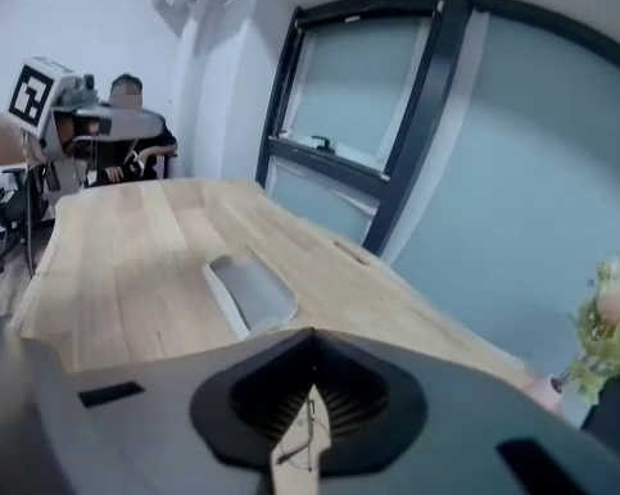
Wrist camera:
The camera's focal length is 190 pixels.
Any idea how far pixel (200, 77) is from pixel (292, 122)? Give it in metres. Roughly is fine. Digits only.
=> 0.92
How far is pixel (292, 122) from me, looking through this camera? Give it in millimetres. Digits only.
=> 1070
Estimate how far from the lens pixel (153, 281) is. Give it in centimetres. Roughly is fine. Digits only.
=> 29
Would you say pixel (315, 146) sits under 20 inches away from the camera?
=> No
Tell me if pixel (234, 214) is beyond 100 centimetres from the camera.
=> No
